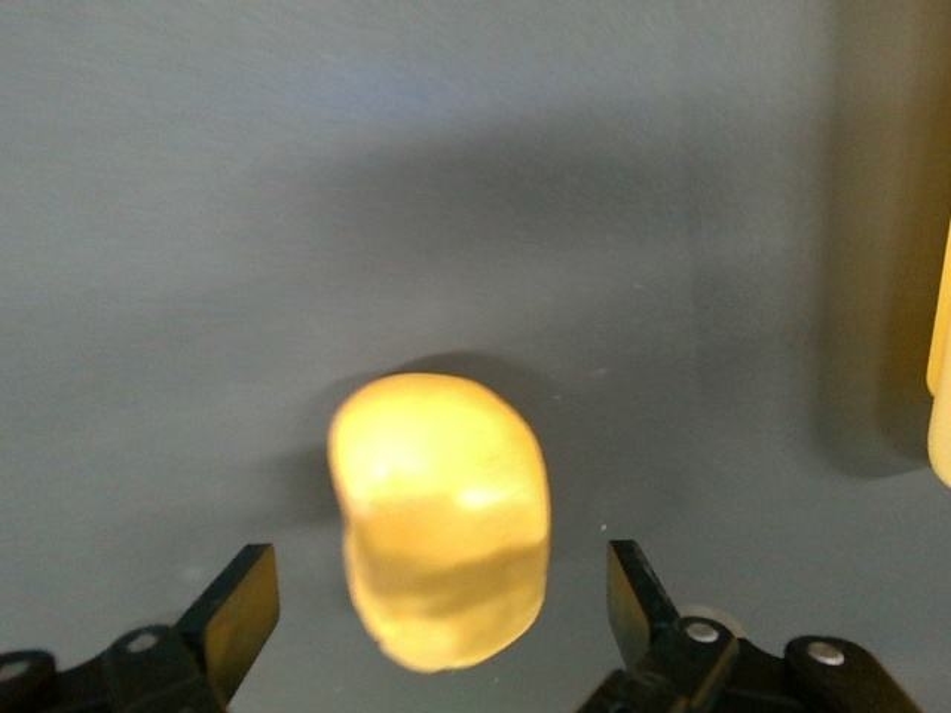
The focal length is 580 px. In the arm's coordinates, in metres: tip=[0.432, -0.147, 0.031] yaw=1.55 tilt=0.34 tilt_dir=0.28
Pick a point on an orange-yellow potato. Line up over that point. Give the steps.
Orange-yellow potato: at (439, 520)
Going straight down, the gripper lands at: (444, 580)
Gap right in the picture ≈ -0.001 m
Gap up in the picture ≈ 0.028 m
Picture right, in the arm's axes = (cos(yaw), sin(yaw)) = (cos(1.55), sin(1.55)) = (0.021, 1.000)
Picture up, in the arm's axes = (-sin(yaw), cos(yaw)) = (-1.000, 0.021)
Move = gap right · picture right + gap up · picture up = -0.001 · (0.021, 1.000) + 0.028 · (-1.000, 0.021) = (-0.028, 0.000) m
New position = tip + move = (0.432, -0.147) + (-0.028, 0.000) = (0.404, -0.147) m
Distance to move = √((-0.028)² + 0.000²) = 0.028 m
Lined up to begin with (within 0.02 m)? 0.028 ≥ 0.02, so no
